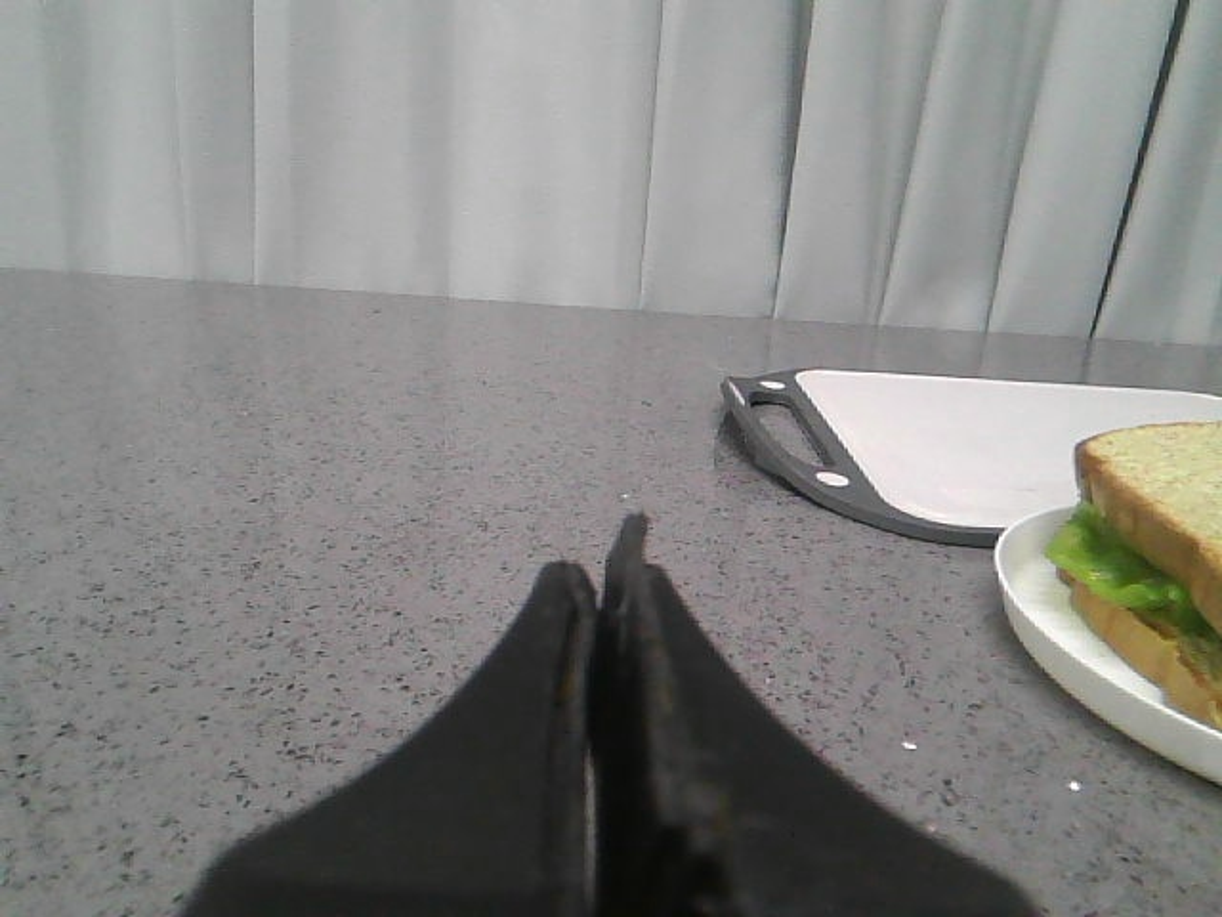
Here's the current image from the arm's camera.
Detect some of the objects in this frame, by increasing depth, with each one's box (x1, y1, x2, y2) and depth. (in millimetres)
1. sandwich: [1046, 422, 1222, 730]; 313 mm
2. white plate: [995, 508, 1222, 783]; 345 mm
3. white cutting board: [794, 369, 1222, 529]; 495 mm
4. white curtain: [0, 0, 1222, 344]; 772 mm

